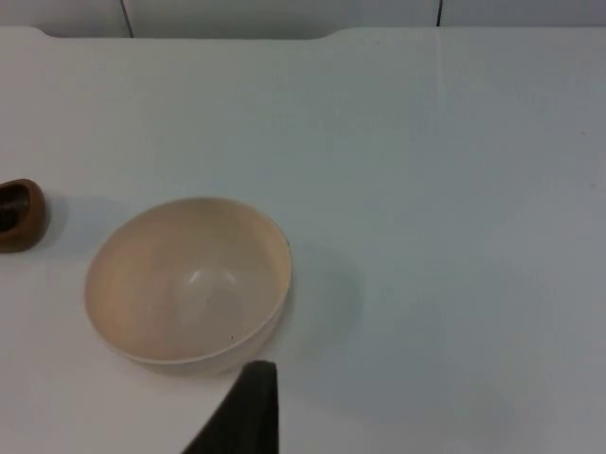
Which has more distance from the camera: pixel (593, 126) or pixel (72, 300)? pixel (593, 126)
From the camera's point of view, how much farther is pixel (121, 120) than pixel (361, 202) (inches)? 3.9
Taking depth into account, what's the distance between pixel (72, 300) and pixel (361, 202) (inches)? 10.3
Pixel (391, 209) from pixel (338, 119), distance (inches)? 5.5
